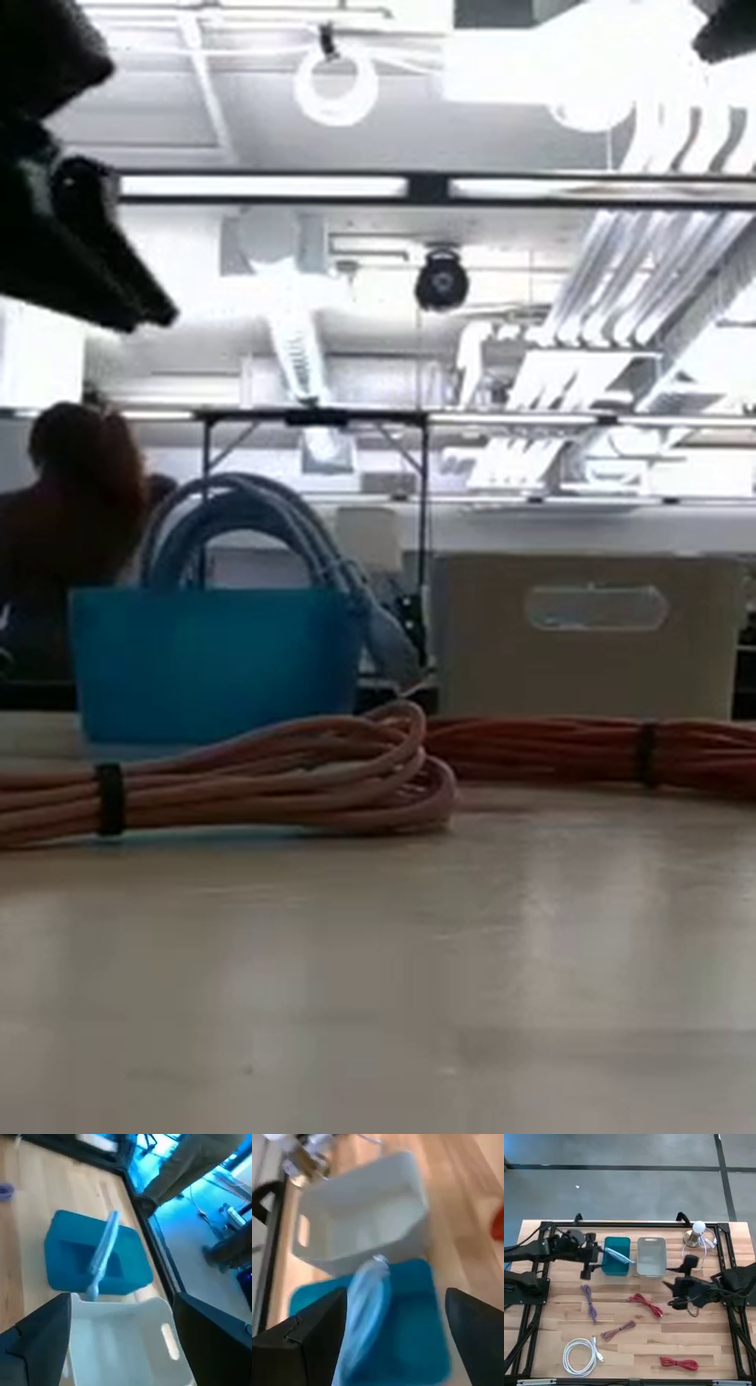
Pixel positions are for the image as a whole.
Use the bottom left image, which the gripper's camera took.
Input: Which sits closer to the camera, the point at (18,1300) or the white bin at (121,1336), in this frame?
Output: the point at (18,1300)
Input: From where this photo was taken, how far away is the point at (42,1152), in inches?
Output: 23.4 inches
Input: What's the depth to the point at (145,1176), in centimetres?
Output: 314.6 centimetres
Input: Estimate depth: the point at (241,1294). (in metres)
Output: 2.903 metres
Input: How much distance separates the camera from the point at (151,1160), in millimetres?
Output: 3555 millimetres
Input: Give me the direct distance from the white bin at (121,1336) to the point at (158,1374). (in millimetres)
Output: 84 millimetres
